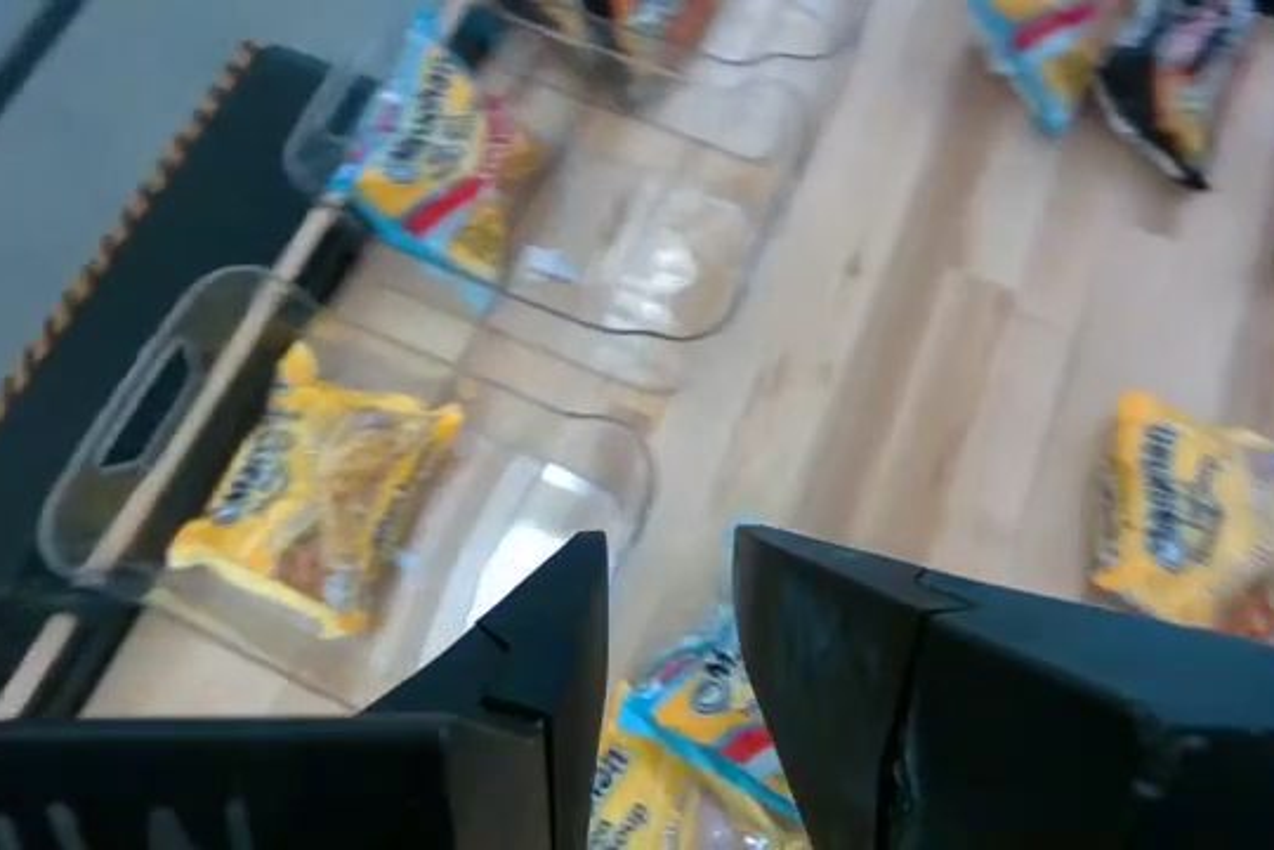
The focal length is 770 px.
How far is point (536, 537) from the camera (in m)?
0.451
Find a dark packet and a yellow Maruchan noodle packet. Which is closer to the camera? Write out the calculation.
Dark packet: at (1173, 55), depth ≈ 47.0 cm
Yellow Maruchan noodle packet: at (1211, 546), depth ≈ 39.6 cm
Comparison: 39.6 < 47.0
Closer: yellow Maruchan noodle packet
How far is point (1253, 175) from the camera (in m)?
0.516
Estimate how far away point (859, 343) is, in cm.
48.5
